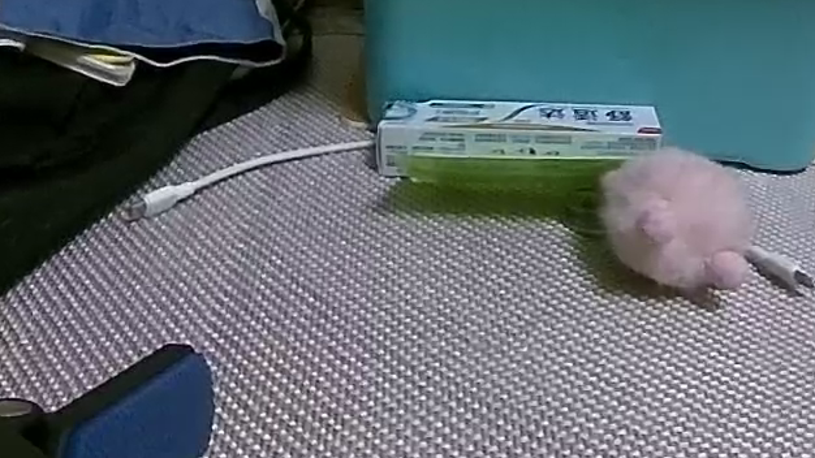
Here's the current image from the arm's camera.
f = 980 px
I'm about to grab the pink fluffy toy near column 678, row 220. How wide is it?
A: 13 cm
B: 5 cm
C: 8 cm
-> B: 5 cm
